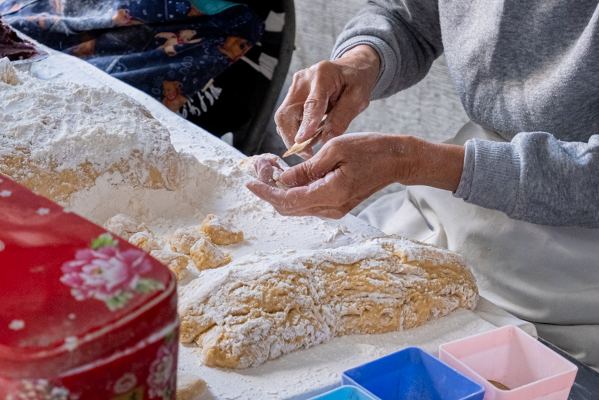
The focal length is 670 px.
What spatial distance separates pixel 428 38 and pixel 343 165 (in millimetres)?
796

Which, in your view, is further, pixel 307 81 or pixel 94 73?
pixel 94 73

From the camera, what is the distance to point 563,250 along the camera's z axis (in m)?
1.38

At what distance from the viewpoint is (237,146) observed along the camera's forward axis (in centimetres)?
256

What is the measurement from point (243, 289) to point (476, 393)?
0.36 meters

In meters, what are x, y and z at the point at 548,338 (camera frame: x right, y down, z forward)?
(0.52, 0.29, 1.41)

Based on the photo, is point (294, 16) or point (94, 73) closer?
point (94, 73)

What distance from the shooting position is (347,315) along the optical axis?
3.41 ft

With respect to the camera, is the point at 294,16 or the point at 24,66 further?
the point at 294,16

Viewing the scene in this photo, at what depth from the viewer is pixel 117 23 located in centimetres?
226

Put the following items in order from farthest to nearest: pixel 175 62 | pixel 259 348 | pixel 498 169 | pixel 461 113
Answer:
pixel 461 113 > pixel 175 62 > pixel 498 169 > pixel 259 348

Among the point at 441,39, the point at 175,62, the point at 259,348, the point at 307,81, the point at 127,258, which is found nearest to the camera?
the point at 127,258

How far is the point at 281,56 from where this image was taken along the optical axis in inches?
99.0

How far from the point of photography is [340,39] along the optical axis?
5.86ft

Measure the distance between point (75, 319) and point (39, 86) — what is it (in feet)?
3.55

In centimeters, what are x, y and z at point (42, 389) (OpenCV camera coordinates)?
(-16, 12, 43)

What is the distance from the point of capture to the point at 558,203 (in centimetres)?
119

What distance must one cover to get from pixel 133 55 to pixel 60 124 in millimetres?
1003

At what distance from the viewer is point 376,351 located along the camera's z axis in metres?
1.00

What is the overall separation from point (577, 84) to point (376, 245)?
540mm

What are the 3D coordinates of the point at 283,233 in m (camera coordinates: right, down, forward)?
(-0.03, 0.06, 1.31)

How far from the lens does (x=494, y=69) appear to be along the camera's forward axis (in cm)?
147

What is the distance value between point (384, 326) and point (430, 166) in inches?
12.8
